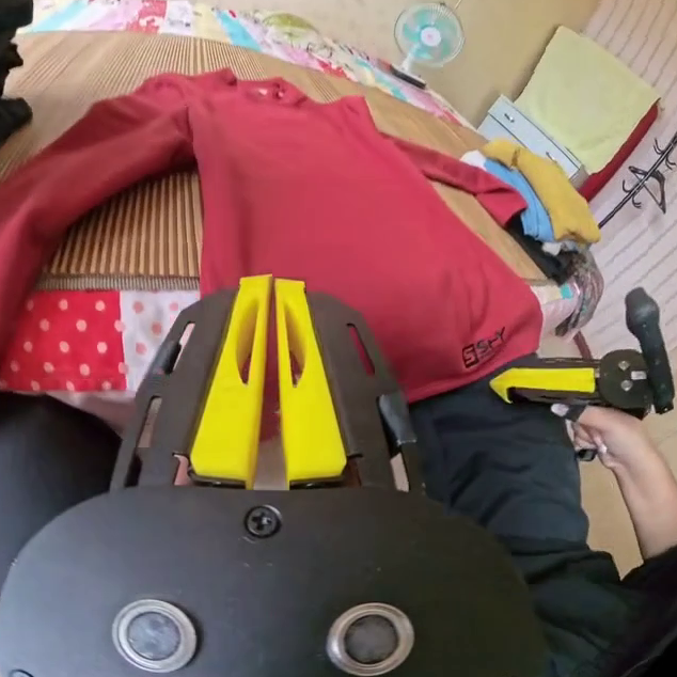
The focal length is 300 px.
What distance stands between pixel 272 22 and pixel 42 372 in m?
1.984

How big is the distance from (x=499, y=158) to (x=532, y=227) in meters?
0.263

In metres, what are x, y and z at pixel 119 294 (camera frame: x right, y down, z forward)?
(-0.211, -0.037, 0.237)

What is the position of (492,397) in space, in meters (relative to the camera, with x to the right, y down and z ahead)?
(0.288, 0.116, 0.532)

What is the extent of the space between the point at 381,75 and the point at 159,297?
1.908 metres

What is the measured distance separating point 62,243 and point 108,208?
74mm

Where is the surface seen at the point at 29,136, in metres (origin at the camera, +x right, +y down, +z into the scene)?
(-0.485, -0.309, 0.228)

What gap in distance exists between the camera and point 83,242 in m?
0.233

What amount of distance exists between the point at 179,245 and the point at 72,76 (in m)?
0.622

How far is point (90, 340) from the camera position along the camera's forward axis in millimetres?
217

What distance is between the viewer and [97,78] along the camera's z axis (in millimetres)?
343

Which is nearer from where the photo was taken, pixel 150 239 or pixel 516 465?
pixel 150 239

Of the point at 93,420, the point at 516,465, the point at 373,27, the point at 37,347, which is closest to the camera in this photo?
the point at 37,347

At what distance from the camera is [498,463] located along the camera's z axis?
1.584 feet

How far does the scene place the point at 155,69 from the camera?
43.9cm

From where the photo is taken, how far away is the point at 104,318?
22.5 cm

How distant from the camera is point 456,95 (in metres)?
2.115

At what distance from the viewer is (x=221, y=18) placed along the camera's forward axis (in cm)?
89.3

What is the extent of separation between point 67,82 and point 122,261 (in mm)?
577

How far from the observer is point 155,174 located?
307 mm

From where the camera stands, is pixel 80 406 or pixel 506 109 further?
pixel 506 109

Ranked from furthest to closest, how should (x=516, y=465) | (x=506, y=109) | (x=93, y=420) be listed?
(x=506, y=109)
(x=516, y=465)
(x=93, y=420)

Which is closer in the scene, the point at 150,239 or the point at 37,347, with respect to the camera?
the point at 37,347
